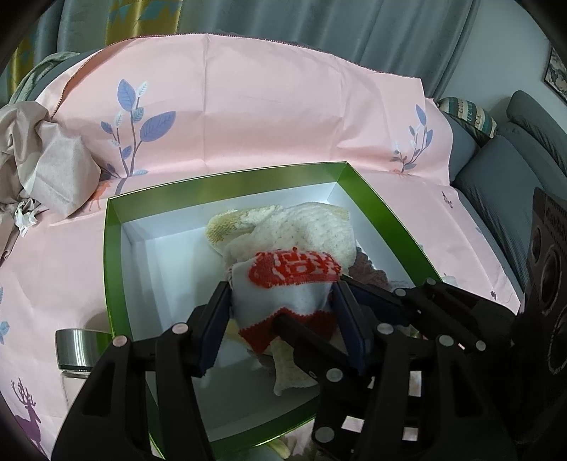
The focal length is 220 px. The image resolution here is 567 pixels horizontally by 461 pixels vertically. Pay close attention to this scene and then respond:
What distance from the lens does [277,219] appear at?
0.153 m

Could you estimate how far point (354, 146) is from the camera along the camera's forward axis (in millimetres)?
406

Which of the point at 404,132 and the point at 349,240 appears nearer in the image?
the point at 349,240

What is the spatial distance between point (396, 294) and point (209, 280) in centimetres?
16.1

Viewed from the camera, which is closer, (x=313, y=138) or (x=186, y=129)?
(x=186, y=129)

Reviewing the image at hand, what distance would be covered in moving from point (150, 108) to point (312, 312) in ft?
1.028

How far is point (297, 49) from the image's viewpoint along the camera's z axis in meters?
0.286

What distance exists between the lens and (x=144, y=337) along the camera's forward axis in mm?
137

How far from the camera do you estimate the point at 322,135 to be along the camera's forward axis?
1.202 feet

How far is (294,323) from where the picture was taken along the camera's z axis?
0.324 feet

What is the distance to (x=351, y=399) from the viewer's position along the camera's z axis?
0.063m

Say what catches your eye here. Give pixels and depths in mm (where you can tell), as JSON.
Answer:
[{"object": "green box", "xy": [113, 270], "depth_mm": 120}, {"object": "steel-capped jar", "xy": [76, 349]}, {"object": "red-and-white sock", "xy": [283, 294], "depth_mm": 103}]

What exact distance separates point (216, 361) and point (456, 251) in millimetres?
443

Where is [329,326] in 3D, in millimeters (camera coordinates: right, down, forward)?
(25, 54, 114)

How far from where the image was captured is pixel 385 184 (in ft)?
1.288

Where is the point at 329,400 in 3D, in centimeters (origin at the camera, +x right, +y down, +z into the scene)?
(1.8, 6.7, 6.5)

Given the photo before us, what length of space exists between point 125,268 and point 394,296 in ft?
0.669

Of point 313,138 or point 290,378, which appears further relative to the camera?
point 313,138
